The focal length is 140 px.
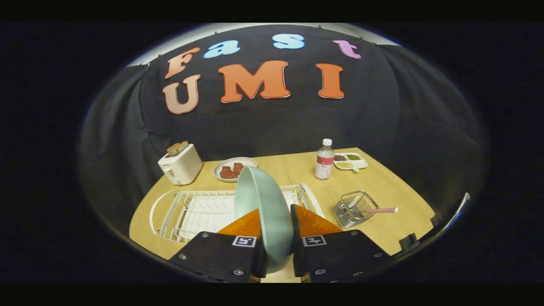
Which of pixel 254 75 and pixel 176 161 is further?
pixel 254 75

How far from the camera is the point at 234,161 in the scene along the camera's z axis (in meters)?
0.657

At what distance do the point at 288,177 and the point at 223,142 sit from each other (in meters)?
0.430

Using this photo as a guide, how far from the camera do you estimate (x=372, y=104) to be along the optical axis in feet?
2.026

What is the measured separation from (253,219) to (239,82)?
27.42 inches

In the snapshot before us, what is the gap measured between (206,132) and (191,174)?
0.299m

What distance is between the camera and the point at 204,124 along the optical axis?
26.59 inches

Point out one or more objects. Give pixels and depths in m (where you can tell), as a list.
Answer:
- clear bottle (325, 159)
- pink-handled spoon (382, 210): 0.199 m
- white toaster (180, 163): 0.463 m
- pale green round plate (263, 204): 0.104 m
- divided white tray (352, 160): 0.564 m
- light wooden table (382, 187): 0.397 m

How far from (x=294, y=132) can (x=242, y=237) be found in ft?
2.232

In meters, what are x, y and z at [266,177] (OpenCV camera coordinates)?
(-0.009, 0.022, 0.136)

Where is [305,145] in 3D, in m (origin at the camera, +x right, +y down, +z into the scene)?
(0.166, -0.079, 0.743)

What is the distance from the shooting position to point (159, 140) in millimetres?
693

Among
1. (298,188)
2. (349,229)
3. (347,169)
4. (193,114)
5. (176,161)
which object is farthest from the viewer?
(193,114)

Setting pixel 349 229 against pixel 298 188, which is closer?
pixel 349 229

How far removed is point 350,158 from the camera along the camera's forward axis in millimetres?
580

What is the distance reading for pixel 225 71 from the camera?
1.768 ft

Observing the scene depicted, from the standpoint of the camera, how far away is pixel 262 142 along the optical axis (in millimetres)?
733

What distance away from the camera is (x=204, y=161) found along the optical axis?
0.781 meters
